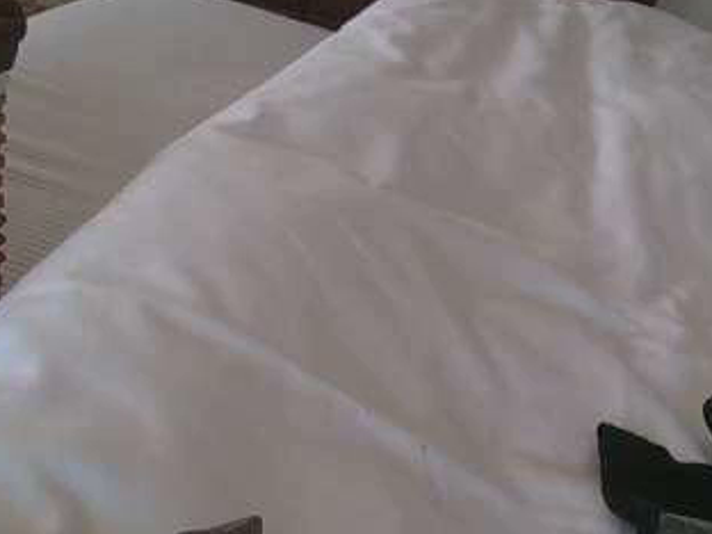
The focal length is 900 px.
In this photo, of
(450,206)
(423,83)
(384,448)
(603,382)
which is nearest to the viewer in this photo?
(384,448)

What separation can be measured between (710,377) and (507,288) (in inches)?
4.48

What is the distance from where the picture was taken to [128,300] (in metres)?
0.316

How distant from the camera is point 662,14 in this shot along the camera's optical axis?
1489 mm

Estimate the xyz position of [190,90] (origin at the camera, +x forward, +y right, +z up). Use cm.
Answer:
(112.9, -19.9, 21.4)

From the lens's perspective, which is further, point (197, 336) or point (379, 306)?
point (379, 306)

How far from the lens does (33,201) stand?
787 millimetres

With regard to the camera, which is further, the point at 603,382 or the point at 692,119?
the point at 692,119

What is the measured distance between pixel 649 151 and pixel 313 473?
0.550 metres

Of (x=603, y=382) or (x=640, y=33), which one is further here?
(x=640, y=33)

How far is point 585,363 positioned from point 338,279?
0.417 feet

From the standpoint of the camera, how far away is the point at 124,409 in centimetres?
27.0

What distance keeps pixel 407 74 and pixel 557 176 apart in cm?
15.4

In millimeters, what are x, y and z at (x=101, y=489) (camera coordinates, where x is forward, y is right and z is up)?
(243, -68, -60)

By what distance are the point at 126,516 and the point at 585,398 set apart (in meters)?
0.223

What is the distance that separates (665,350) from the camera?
1.501ft

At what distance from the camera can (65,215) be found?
0.780m

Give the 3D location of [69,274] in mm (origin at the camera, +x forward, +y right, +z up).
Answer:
(326, -101, -3)

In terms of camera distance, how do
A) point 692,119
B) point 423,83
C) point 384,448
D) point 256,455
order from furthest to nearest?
point 692,119
point 423,83
point 384,448
point 256,455

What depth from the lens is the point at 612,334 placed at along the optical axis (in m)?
0.451

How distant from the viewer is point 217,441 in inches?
10.83

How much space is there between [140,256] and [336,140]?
0.218 m

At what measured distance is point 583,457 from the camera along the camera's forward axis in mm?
354
